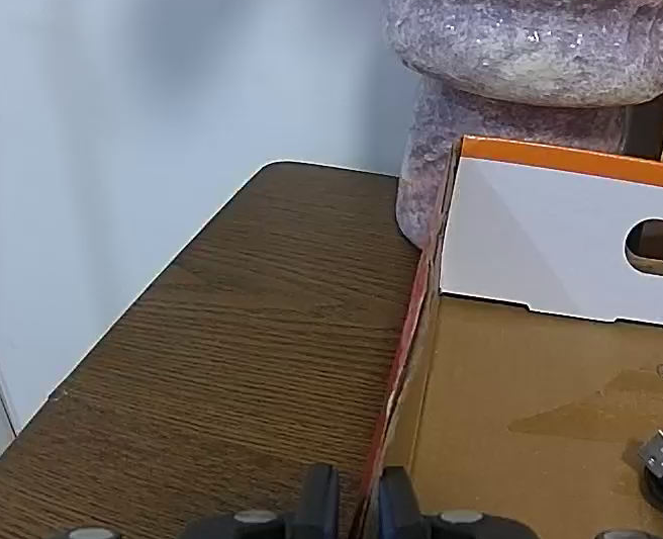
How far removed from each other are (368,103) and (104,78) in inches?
7.74

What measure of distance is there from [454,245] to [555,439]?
96 mm

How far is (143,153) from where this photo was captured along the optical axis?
21.11 inches

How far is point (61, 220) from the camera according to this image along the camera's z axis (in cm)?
60.2

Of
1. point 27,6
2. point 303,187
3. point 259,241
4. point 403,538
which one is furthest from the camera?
point 27,6

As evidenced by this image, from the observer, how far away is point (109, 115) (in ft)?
1.739

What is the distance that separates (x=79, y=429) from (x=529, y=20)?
0.229 metres

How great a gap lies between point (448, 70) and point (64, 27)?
33.4 centimetres

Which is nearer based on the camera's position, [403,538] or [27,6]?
[403,538]

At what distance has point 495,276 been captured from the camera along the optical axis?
32.0 cm

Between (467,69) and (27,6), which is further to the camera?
(27,6)

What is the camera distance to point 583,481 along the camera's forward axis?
0.245 metres

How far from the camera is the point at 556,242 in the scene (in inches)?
12.19

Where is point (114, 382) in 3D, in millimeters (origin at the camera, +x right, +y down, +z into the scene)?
(-87, 45, 291)

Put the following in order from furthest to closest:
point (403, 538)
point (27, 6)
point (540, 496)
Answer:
1. point (27, 6)
2. point (540, 496)
3. point (403, 538)

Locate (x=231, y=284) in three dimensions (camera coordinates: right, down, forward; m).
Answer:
(-0.046, 0.007, 0.351)

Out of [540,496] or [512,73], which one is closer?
[540,496]

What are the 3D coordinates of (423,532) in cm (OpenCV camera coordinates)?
(1.3, 3.7, 10.1)

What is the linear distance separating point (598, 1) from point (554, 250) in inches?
4.20

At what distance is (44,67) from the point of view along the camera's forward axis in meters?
0.527

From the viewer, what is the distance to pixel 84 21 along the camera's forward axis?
0.497m

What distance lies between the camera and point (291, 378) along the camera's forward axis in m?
0.297

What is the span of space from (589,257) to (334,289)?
11.6 cm
